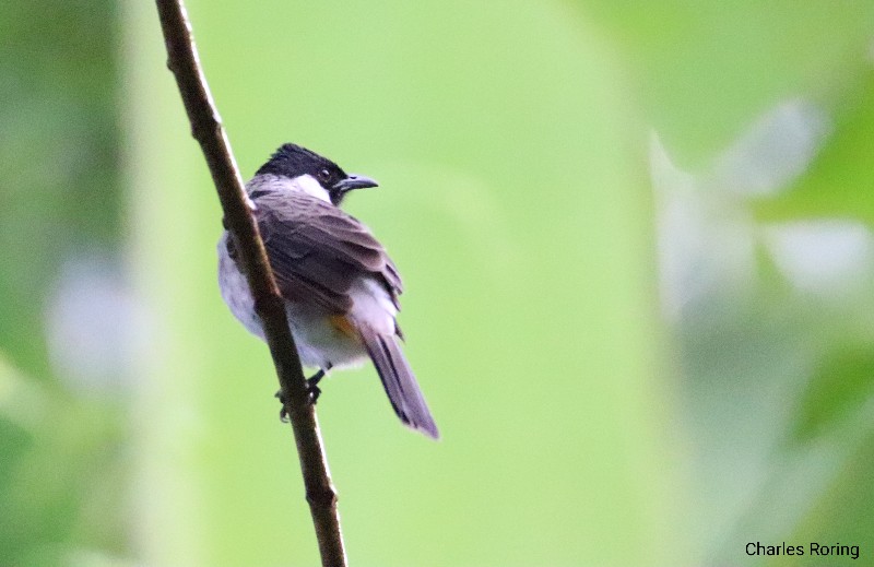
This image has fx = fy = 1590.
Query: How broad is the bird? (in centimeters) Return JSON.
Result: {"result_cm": 6.7}
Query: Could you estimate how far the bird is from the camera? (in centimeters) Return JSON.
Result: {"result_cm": 65.0}
